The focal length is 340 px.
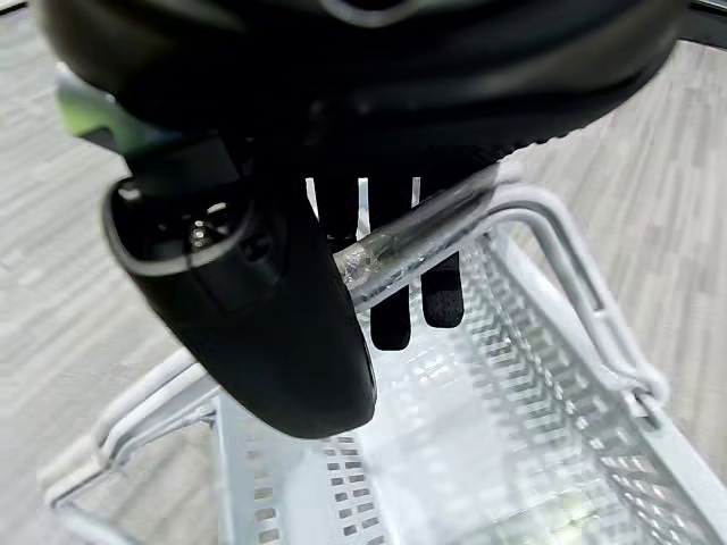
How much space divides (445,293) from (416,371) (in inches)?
12.10

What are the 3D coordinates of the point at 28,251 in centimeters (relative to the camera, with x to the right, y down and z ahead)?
(-97.5, -9.2, 100.3)

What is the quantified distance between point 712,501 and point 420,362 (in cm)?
28.4

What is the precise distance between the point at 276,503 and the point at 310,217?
11.44 inches

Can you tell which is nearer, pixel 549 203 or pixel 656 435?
pixel 549 203

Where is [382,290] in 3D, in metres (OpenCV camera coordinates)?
(0.006, 0.002, 0.103)

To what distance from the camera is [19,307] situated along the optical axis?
89.6cm

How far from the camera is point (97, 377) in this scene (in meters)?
0.786

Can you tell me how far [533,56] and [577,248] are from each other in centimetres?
10.7

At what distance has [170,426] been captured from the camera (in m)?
0.146

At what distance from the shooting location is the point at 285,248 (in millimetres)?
61

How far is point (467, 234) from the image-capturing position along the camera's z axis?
107 millimetres

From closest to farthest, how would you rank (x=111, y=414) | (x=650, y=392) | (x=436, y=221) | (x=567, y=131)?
(x=567, y=131)
(x=436, y=221)
(x=111, y=414)
(x=650, y=392)

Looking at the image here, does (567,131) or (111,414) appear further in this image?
(111,414)

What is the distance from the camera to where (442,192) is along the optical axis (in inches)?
3.97

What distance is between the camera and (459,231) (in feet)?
0.347

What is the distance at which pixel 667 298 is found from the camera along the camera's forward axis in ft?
2.555
